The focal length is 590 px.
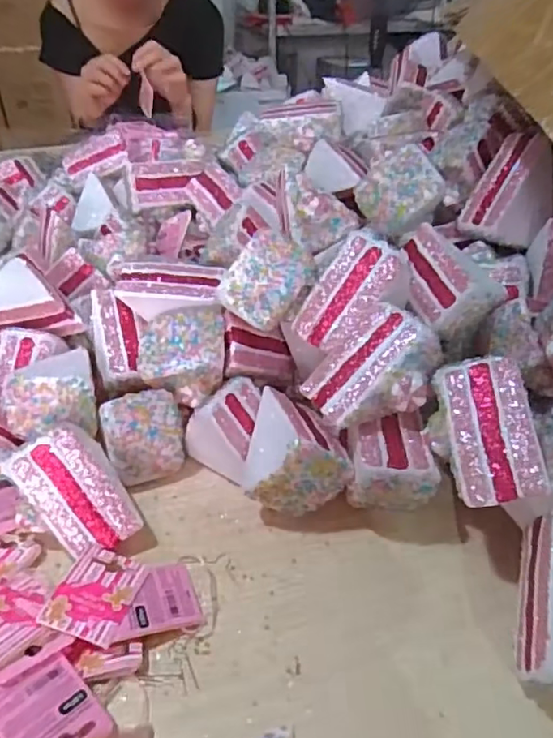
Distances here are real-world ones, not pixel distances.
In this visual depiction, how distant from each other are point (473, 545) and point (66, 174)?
0.731 metres

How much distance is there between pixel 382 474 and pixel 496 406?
8.2cm

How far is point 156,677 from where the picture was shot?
0.338 metres

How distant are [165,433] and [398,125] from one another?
47.9 cm

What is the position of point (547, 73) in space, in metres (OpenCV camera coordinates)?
(0.193, -0.210, 0.417)

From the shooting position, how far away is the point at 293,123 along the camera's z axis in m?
0.661

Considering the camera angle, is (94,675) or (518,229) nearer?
(94,675)

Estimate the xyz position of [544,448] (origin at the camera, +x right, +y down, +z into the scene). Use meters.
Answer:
(0.171, 0.051, 0.375)

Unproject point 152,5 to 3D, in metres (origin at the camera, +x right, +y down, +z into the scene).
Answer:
(-0.268, -0.788, 1.270)

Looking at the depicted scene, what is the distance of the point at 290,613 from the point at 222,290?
0.232 metres

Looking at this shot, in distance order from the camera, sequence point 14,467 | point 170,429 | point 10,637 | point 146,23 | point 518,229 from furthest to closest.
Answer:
point 146,23 → point 518,229 → point 170,429 → point 14,467 → point 10,637

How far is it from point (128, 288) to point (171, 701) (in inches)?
12.10

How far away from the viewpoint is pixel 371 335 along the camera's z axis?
408 mm

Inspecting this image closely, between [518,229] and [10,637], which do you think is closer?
[10,637]

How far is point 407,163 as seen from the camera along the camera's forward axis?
50.7cm

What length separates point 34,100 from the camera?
8.106 ft

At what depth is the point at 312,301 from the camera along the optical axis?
17.60 inches

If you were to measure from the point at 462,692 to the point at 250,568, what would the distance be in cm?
14.8

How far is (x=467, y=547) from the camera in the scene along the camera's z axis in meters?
0.407

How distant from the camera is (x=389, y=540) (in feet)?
1.344

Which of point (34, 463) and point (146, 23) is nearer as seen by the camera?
point (34, 463)

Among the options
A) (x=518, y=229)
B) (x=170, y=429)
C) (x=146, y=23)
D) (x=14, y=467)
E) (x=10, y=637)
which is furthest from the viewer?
(x=146, y=23)

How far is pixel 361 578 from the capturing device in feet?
1.274
